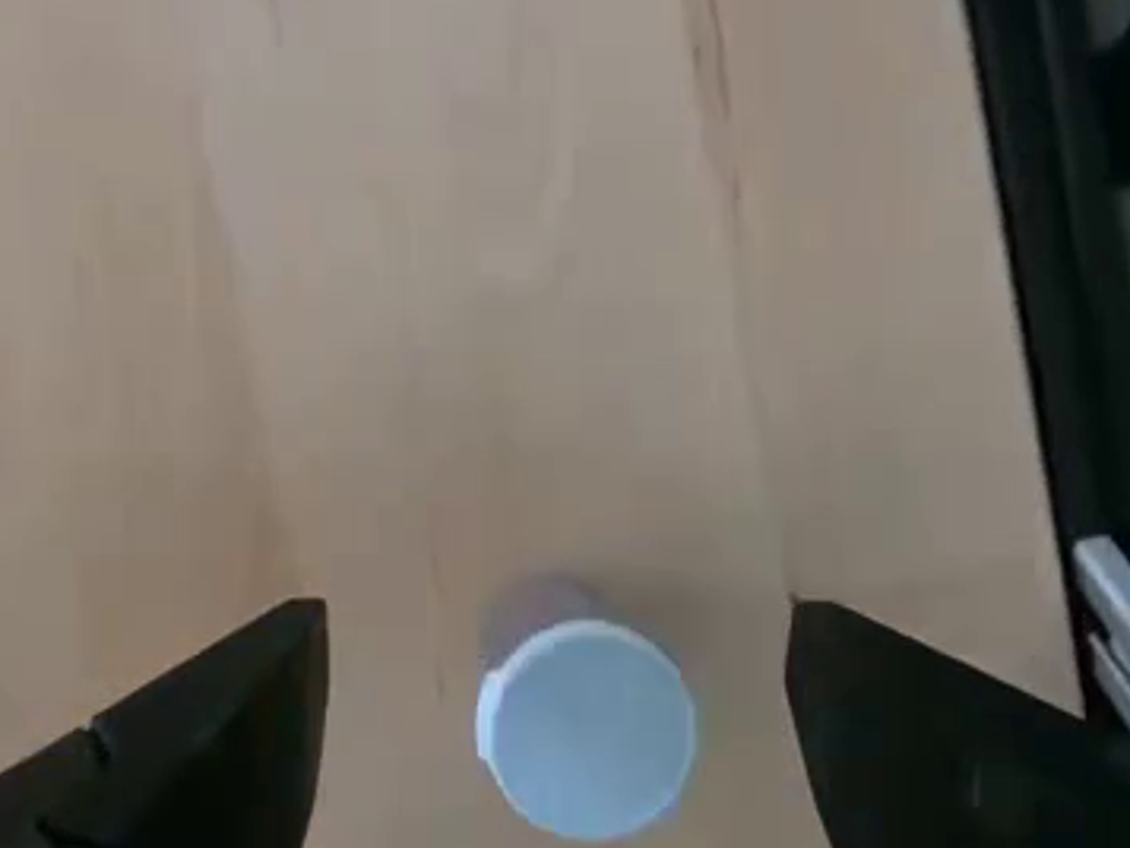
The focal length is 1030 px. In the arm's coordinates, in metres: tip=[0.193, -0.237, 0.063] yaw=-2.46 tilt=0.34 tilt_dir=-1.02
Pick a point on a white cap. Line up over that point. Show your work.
White cap: at (587, 707)
Spot straight below the gripper: (555, 619)
Offset right in the picture ≈ 0.005 m
Offset up in the picture ≈ -0.012 m
Picture right, in the arm's axes = (cos(yaw), sin(yaw)) = (cos(-2.46), sin(-2.46)) = (-0.777, -0.630)
Picture up, in the arm's axes = (-sin(yaw), cos(yaw)) = (0.630, -0.777)
Move = offset right · picture right + offset up · picture up = 0.005 · (-0.777, -0.630) + (-0.012) · (0.630, -0.777) = (-0.011, 0.006) m
Goal = tip + move = (0.193, -0.237) + (-0.011, 0.006) = (0.182, -0.231) m
Distance to move = √((-0.011)² + 0.006²) = 0.013 m
Lined up to begin with (within 0.02 m)? 0.013 < 0.02, so yes
